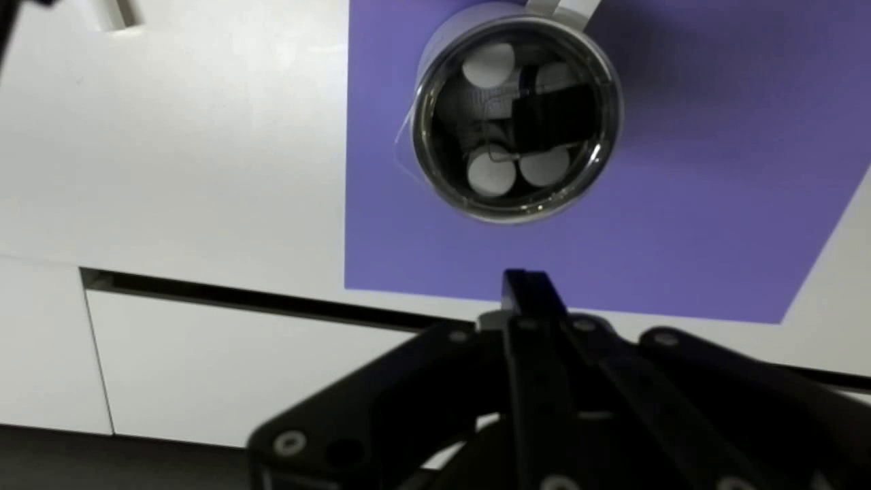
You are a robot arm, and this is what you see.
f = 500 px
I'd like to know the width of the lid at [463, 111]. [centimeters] 8.4 cm
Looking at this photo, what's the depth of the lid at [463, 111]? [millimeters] 210 mm
